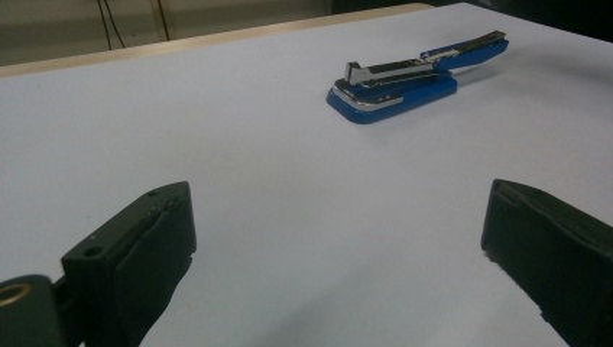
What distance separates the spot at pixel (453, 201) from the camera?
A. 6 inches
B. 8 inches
B
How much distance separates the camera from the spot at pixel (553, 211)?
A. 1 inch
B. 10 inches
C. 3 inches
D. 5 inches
C
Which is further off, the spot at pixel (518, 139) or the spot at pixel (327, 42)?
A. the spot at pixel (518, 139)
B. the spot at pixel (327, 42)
B
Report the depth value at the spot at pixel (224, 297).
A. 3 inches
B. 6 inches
B
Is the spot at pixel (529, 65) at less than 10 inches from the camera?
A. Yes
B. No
B
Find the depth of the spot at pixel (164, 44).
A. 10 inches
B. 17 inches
B
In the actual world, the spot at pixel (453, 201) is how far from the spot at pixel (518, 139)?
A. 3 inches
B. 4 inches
B
